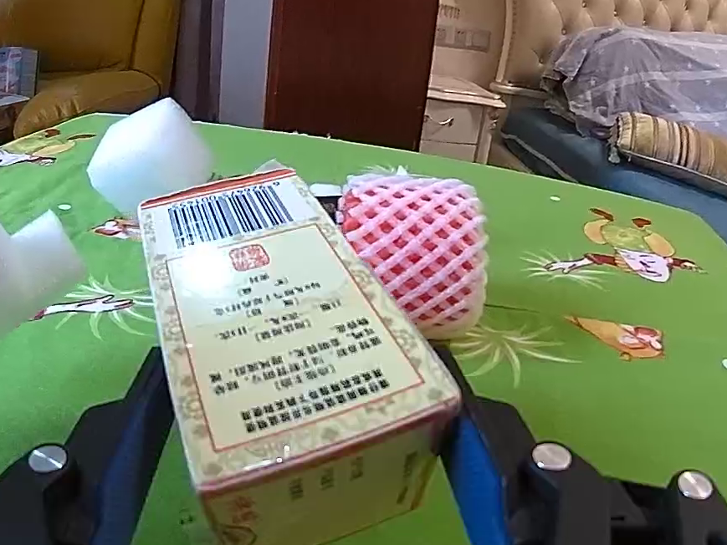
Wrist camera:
<question>Not the length, the width: how wide is the printed carton near x=295, y=350 in inches?</question>
<answer>2.0 inches.</answer>
<question>Estimate depth: the printed carton near x=295, y=350. Measure in inches.</question>
<answer>3.9 inches.</answer>
